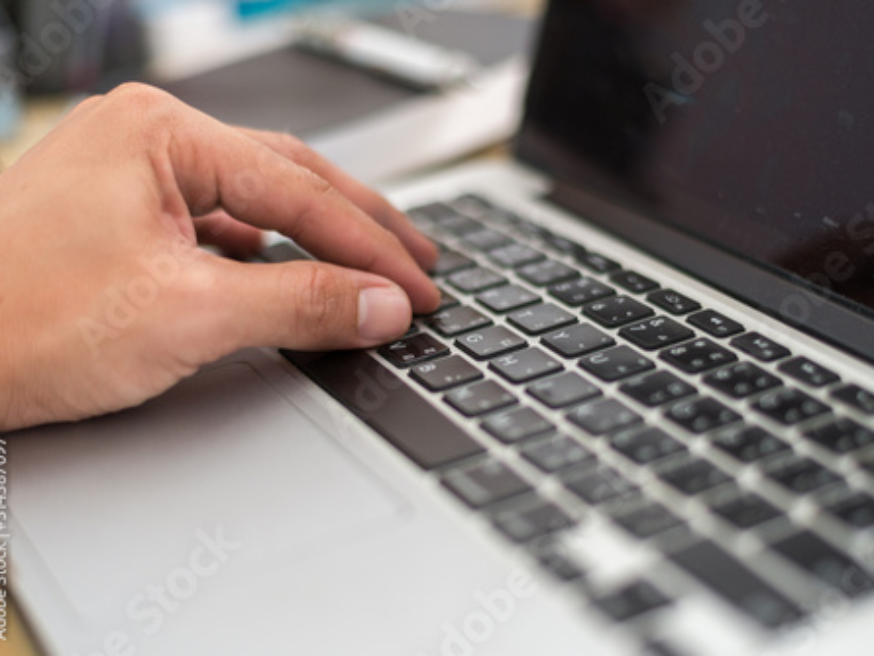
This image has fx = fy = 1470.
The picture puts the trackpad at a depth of 0.39 meters.
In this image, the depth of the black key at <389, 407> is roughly 0.42 meters.
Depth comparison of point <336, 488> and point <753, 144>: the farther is point <753, 144>.
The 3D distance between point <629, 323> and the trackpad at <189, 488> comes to 0.14 meters.
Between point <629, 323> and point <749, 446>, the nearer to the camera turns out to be point <749, 446>.
